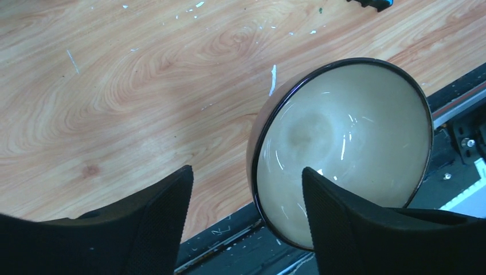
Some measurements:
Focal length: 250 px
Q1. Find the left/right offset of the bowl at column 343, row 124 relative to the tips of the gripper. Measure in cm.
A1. 7.7cm to the right

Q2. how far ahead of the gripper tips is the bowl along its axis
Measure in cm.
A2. 5.6cm

